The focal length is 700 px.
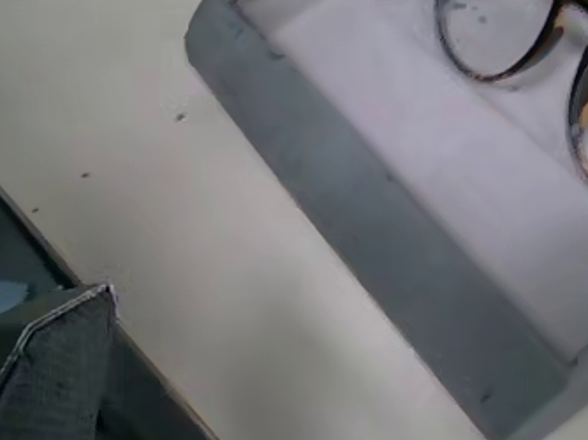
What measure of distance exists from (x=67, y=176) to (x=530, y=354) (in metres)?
0.15

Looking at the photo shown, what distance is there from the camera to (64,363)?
8.1 centimetres

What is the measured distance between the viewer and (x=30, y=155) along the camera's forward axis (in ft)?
0.74

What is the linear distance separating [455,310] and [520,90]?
0.09 meters

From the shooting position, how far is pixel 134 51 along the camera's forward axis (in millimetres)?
247

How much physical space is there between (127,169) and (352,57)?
8.1 centimetres

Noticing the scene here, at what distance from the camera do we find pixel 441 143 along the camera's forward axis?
205 millimetres

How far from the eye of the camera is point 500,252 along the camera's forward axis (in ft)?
0.60

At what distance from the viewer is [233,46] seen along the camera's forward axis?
0.667ft

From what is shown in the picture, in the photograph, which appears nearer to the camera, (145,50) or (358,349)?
(358,349)

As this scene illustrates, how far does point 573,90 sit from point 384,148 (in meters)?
0.06

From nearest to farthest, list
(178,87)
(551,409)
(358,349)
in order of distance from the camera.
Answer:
(551,409) → (358,349) → (178,87)

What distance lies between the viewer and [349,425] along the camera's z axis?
0.540 ft

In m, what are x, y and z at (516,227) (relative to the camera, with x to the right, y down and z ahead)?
(0.060, 0.002, 0.186)

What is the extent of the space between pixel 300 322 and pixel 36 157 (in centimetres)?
10.8

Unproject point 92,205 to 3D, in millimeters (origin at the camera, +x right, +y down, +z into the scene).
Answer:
(-61, -5, 212)

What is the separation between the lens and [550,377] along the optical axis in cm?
13.7

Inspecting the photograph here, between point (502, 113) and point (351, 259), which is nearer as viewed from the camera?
point (351, 259)

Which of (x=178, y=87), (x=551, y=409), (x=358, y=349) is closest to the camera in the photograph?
(x=551, y=409)

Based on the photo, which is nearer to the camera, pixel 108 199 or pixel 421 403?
pixel 421 403

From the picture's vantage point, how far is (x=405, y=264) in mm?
156

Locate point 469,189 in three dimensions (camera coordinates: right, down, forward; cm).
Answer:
(4.9, -0.9, 19.5)

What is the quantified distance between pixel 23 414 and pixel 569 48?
20.1 centimetres
